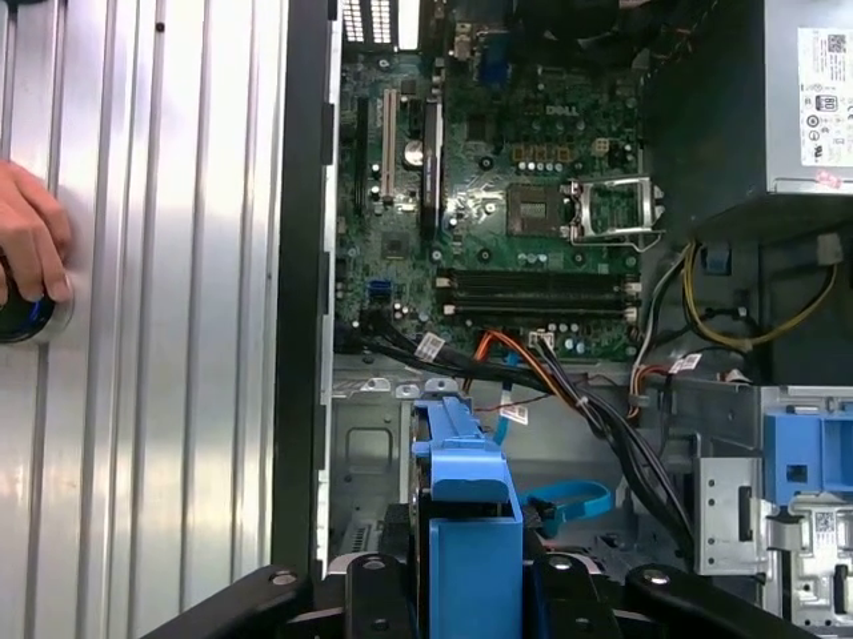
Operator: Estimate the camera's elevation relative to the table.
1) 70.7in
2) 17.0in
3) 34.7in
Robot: 2
